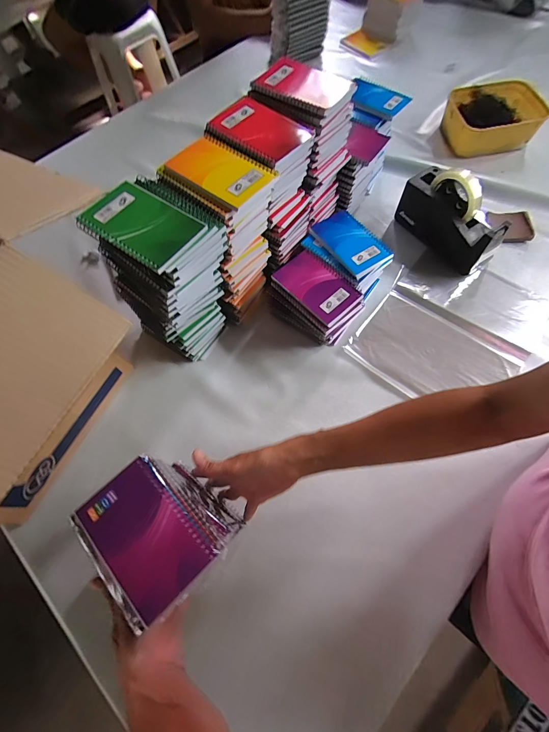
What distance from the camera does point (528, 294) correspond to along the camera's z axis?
2.033 ft

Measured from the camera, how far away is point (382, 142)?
603 mm

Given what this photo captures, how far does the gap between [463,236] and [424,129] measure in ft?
1.47

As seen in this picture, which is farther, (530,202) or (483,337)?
(530,202)

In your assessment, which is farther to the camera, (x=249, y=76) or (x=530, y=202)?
(x=249, y=76)

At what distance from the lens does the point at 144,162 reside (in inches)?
34.18

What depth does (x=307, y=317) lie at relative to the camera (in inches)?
19.97

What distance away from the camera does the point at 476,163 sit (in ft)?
2.50

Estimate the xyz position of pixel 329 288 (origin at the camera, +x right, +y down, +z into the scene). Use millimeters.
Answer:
(90, -127, 519)

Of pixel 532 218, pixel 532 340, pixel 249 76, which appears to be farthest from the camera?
pixel 249 76

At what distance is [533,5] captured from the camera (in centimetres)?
111.3

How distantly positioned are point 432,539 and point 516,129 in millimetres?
906

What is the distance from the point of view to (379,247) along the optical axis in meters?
0.55

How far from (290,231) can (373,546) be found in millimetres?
507

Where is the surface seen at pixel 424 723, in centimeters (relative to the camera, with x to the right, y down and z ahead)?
(43.7, 103.9, 92.1)

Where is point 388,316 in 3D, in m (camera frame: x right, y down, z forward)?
(0.216, -0.094, 0.602)

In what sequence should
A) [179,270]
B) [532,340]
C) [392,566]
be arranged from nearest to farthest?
1. [179,270]
2. [392,566]
3. [532,340]

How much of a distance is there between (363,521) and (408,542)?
65 mm

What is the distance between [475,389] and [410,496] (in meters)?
0.22

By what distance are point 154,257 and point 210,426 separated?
0.943 ft

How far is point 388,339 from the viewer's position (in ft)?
1.91

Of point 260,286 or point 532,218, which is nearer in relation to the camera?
point 260,286

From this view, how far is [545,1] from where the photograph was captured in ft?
3.62
